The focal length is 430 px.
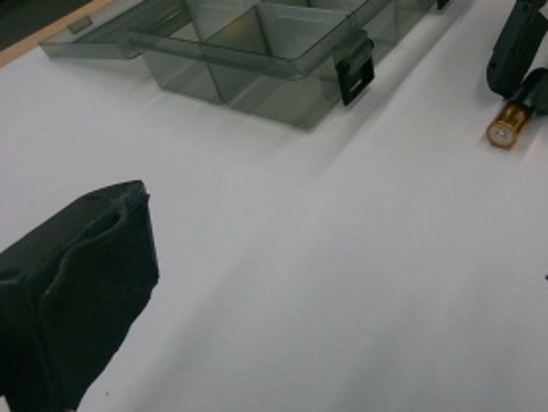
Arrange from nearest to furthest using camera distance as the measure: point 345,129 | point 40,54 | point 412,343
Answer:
point 412,343
point 345,129
point 40,54

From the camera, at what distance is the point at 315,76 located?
8.16 inches

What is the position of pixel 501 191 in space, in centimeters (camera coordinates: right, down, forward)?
(9.5, -0.6, 17.0)

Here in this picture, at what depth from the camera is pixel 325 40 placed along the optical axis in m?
0.204

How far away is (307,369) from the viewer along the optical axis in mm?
140

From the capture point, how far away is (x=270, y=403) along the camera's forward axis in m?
0.136

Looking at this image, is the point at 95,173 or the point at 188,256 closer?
the point at 188,256

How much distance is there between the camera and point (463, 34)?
261mm

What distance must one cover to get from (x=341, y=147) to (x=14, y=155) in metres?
0.203

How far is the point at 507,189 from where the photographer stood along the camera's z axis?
6.70 inches

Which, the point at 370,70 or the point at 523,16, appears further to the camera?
the point at 370,70

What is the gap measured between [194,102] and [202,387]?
0.598ft

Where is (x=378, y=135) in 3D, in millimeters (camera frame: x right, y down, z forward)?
(53, -35, 213)

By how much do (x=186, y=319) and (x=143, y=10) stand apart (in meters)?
0.198

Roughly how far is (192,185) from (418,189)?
11.0 centimetres

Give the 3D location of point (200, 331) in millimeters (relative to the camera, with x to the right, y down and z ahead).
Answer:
(-26, 46, 161)

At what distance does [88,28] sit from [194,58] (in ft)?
0.653

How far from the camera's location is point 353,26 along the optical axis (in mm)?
216

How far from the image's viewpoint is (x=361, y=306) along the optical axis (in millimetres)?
151

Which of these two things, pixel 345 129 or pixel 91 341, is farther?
pixel 345 129

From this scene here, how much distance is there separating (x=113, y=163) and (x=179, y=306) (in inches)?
4.47

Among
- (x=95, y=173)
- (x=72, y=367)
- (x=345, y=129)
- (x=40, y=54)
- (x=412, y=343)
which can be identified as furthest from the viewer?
(x=40, y=54)

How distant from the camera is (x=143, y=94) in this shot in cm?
29.9
